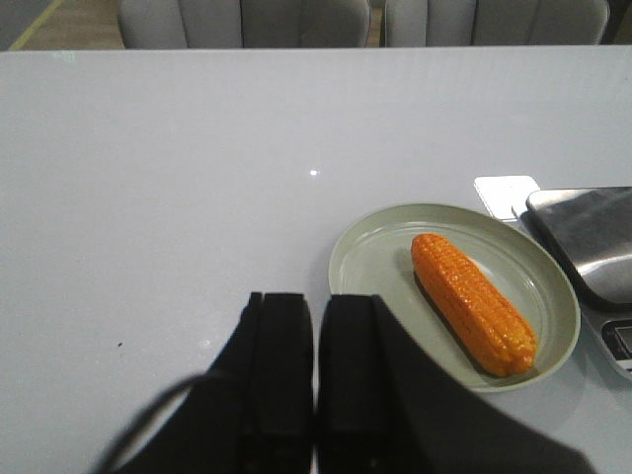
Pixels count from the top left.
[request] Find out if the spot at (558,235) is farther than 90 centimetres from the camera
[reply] no
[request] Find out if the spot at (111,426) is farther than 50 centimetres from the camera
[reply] no
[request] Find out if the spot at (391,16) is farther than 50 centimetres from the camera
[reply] yes
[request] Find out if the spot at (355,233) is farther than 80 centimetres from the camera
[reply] no
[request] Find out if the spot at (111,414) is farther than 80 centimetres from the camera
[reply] no
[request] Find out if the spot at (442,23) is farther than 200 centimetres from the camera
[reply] no
